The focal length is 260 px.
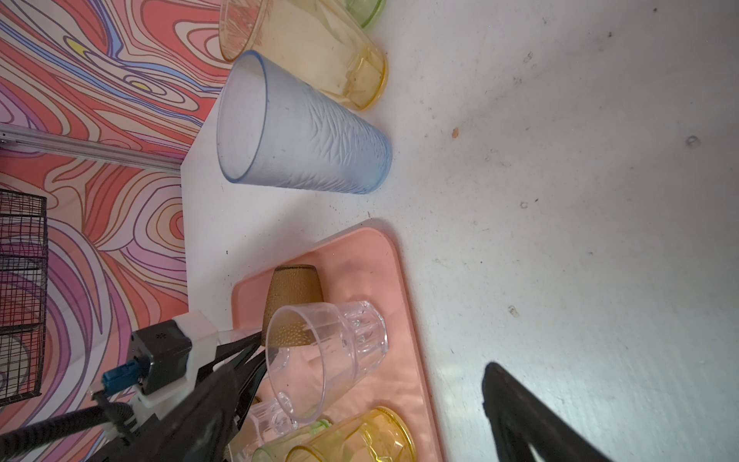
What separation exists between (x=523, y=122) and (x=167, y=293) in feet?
2.95

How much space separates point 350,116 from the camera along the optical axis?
0.22m

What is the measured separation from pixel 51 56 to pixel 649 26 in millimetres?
852

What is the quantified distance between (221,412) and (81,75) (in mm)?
788

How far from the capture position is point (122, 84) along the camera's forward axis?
57.7 cm

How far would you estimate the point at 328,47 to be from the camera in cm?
20.7

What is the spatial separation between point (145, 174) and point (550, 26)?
3.234 feet

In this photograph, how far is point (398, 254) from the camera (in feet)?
0.82

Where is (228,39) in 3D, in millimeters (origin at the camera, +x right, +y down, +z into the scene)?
(-103, -146, 211)

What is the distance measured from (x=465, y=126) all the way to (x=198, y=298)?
0.71 meters

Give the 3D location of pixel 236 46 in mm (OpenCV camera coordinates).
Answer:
(-95, -139, 208)

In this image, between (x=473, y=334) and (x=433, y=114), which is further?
(x=433, y=114)

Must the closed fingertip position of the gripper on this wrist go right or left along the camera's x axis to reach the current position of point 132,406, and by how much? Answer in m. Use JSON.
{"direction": "left", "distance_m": 0.147}

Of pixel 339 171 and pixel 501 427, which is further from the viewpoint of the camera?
pixel 339 171

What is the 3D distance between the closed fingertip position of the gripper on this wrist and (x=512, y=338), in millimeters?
145

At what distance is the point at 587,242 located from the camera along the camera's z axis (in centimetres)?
15.7

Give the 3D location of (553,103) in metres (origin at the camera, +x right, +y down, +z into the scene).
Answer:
(0.132, -0.078, 0.170)

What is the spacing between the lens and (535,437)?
0.07 meters

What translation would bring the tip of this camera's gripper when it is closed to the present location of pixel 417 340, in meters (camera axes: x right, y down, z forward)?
(0.058, 0.043, 0.140)

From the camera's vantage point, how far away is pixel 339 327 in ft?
0.65

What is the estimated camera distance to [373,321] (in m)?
0.25

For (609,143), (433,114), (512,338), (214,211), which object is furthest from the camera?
(214,211)

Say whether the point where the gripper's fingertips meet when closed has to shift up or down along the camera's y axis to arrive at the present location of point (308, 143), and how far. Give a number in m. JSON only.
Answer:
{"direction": "up", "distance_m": 0.107}

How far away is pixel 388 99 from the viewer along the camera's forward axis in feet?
0.87

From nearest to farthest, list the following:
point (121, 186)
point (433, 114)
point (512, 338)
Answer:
point (512, 338)
point (433, 114)
point (121, 186)

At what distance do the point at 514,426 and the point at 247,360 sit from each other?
0.28 metres

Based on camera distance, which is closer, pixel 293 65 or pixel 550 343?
pixel 550 343
